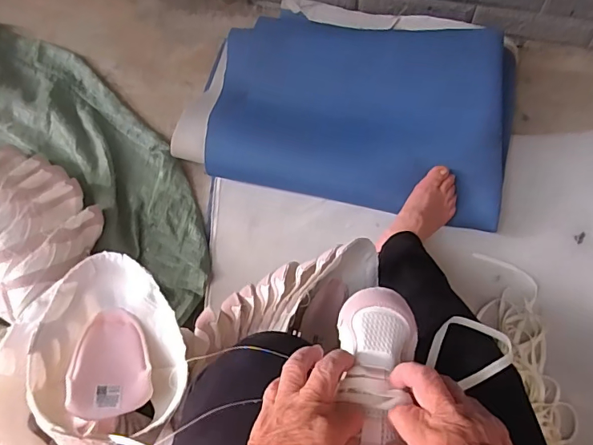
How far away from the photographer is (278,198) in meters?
0.82

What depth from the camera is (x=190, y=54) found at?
0.99m

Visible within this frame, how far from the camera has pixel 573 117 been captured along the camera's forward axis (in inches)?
35.14

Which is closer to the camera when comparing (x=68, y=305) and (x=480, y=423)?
(x=480, y=423)

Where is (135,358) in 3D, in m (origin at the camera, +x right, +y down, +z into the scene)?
(-0.179, 0.151, 0.518)

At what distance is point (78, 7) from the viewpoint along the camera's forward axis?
108.5 cm

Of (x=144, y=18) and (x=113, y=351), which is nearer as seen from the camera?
(x=113, y=351)

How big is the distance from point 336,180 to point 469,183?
23.5 cm

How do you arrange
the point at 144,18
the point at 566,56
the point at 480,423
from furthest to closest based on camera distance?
the point at 144,18 → the point at 566,56 → the point at 480,423

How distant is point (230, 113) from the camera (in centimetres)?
82.2

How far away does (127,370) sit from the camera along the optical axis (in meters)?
0.51

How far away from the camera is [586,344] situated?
0.72 meters

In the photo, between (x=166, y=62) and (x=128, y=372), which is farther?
(x=166, y=62)

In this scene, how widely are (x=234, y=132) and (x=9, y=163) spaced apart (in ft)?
1.30

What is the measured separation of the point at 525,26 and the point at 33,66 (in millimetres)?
1035

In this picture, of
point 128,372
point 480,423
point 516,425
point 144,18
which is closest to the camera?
point 480,423

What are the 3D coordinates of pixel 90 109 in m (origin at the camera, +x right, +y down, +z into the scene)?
(-0.414, -0.228, 0.934)

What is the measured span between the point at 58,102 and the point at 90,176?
19.3 cm

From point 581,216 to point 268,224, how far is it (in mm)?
566

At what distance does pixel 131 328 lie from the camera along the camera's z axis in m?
0.53

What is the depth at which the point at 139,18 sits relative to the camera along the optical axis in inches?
41.67

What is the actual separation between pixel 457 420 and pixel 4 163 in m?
0.84

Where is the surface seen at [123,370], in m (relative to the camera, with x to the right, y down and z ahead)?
(-0.189, 0.161, 0.508)
